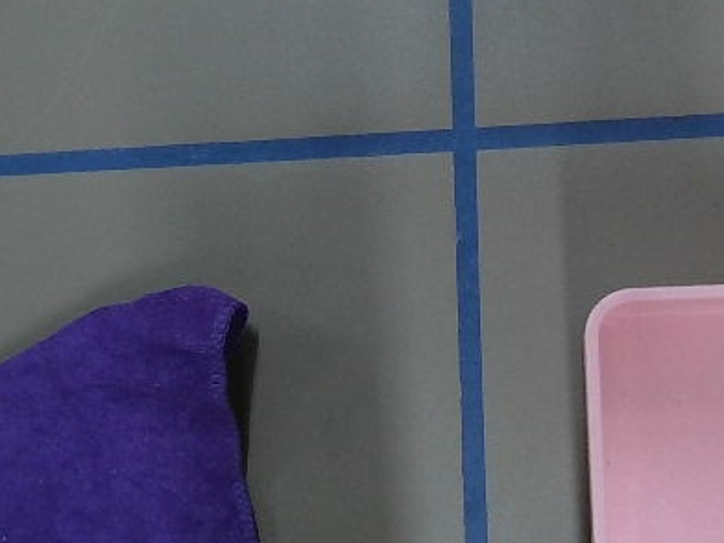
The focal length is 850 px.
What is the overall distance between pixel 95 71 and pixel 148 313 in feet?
0.397

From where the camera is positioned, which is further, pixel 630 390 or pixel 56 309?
pixel 56 309

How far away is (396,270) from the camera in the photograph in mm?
383

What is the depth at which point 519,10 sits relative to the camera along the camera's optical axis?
0.377m

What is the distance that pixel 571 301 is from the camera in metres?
0.370

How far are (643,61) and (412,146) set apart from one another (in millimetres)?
106

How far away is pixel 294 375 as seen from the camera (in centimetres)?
39.0

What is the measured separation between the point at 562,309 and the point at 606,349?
26 mm

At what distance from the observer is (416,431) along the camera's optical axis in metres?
0.380

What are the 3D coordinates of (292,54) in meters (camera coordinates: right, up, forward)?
(-0.031, 0.098, 0.393)

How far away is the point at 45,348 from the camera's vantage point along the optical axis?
1.256 ft

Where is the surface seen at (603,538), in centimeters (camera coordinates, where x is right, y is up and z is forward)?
(7.6, -8.5, 26.5)

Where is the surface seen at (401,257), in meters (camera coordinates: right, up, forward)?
(0.018, 0.006, 0.383)

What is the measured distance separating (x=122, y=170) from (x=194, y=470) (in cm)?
14.2

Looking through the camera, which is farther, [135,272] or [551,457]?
[135,272]

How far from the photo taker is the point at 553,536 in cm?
36.8

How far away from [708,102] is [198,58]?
22.8 centimetres

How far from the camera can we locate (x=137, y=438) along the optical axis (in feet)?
1.256

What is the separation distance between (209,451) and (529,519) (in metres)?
0.144

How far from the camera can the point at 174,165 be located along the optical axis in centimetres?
40.1
